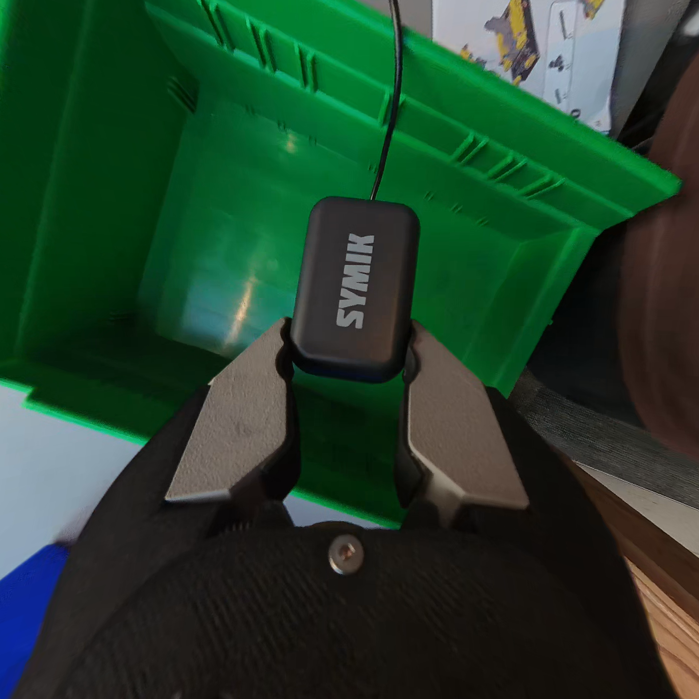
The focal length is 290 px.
Q1. What is the depth value of the spot at 66,466? (in m)
A1. approximately 0.177 m

Q2. Depth-wise, the spot at 595,182 or the spot at 442,197: which comes first?
A2. the spot at 595,182

Q3. From the spot at 442,197, how far is the spot at 595,182? (in m)
A3. approximately 0.090 m

Q4. Is the camera closer to the spot at 227,328 than to the spot at 696,152? Reply YES or NO.
A4. NO

Q5. please estimate depth for the spot at 370,266
(in m)
A5. approximately 0.115 m

Q6. what is distance between the spot at 227,328 and the spot at 696,152
(in m)
A6. approximately 0.285 m

Q7. Estimate depth: the spot at 500,346. (in m)
A7. approximately 0.217 m

